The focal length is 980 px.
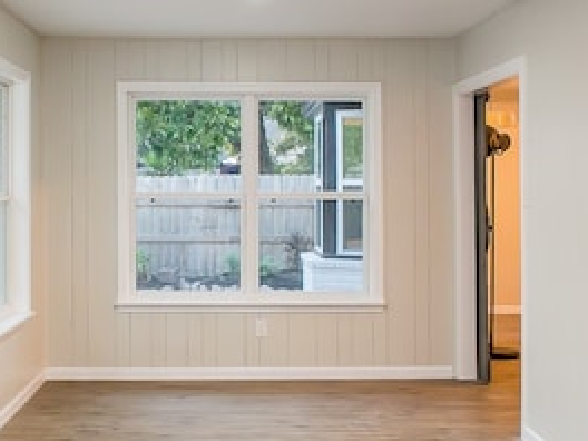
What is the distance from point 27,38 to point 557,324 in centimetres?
385

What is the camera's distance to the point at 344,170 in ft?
25.0

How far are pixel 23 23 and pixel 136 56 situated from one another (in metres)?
1.07

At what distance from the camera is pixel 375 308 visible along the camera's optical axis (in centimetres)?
747

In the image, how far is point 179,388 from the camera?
696 cm

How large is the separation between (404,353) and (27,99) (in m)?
3.33

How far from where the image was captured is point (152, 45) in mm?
7247

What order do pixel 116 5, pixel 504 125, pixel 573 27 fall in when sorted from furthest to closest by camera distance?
1. pixel 504 125
2. pixel 116 5
3. pixel 573 27

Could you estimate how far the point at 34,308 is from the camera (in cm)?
678

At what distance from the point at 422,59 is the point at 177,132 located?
6.15ft

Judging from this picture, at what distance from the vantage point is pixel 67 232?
23.6 ft

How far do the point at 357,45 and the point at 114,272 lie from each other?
2.44 meters

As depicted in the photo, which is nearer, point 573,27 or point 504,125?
point 573,27

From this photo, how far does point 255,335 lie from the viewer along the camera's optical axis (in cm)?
738

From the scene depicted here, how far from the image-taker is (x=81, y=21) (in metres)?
6.41

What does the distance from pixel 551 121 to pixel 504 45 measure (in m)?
1.14

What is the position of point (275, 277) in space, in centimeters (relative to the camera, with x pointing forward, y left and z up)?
(757, 15, -44)

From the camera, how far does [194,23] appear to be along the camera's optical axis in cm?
655

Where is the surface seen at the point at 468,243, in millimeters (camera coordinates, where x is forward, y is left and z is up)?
(7433, -1264, -182)

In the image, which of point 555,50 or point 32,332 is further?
point 32,332

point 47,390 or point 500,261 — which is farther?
point 500,261

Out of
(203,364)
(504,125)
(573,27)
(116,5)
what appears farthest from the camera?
(504,125)

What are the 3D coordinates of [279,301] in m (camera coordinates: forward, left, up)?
(7.45, 0.11, -0.62)
